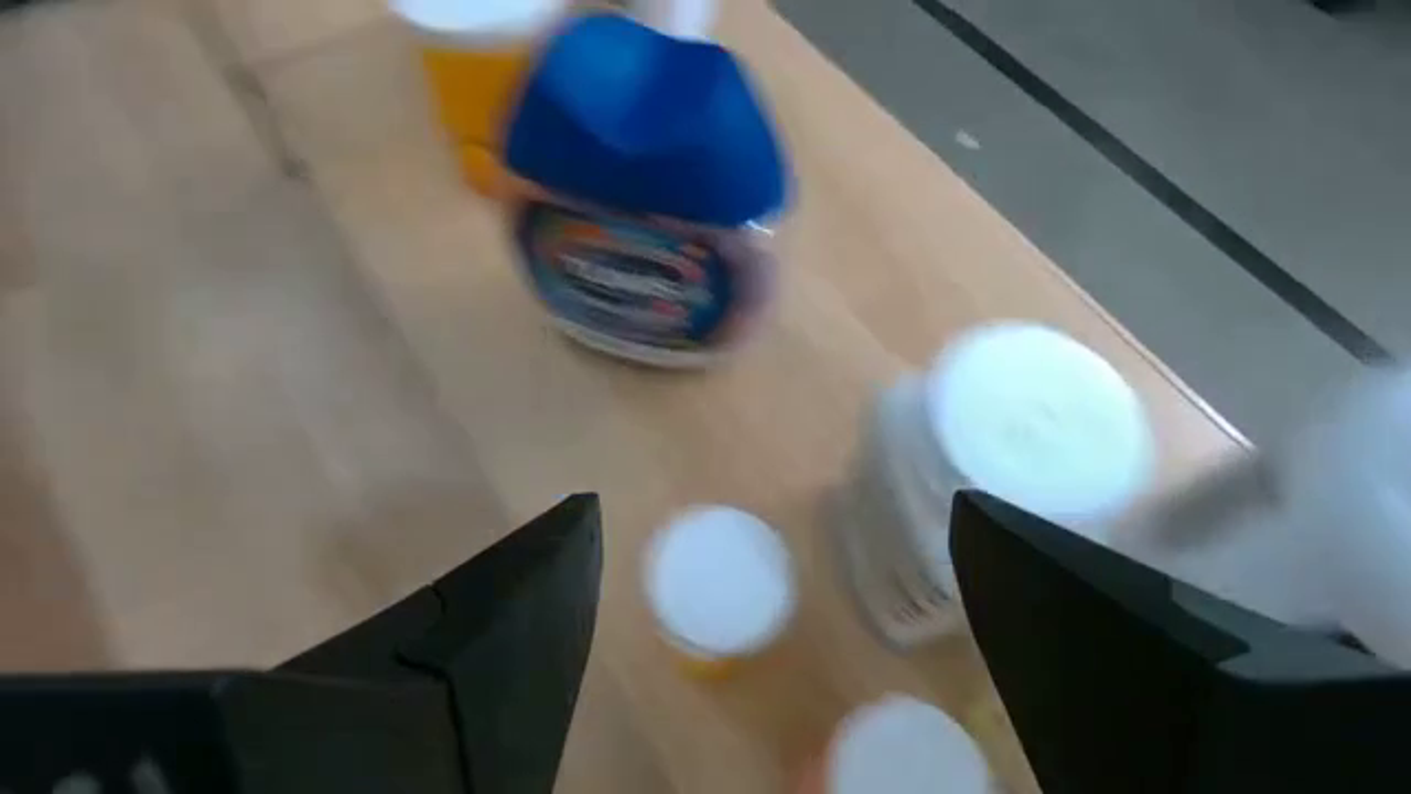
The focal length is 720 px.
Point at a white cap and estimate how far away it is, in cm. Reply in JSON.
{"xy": [717, 572], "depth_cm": 12.9}
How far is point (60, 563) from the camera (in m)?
0.219
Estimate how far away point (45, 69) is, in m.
0.312
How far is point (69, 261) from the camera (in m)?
0.269
